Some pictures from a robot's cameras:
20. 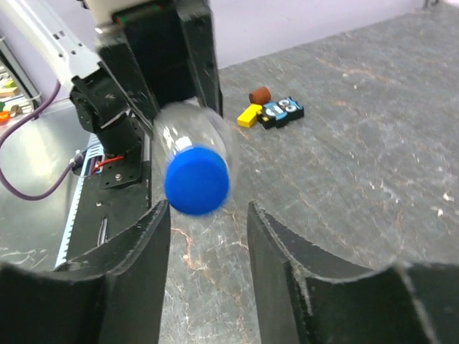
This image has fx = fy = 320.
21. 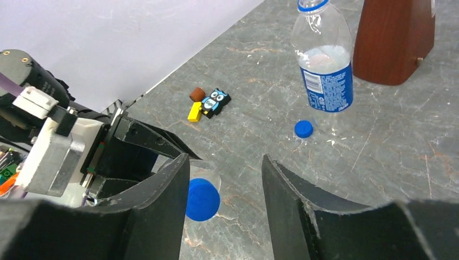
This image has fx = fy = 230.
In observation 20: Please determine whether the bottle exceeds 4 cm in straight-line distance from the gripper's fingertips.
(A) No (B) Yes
A

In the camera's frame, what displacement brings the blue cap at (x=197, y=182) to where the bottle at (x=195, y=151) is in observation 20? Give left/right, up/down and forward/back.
Left 0.1 cm; up 1.4 cm; forward 0.2 cm.

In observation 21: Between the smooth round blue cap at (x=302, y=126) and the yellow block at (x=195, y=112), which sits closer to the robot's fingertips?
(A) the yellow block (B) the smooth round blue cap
B

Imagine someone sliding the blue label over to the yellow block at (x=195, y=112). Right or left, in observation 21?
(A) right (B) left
B

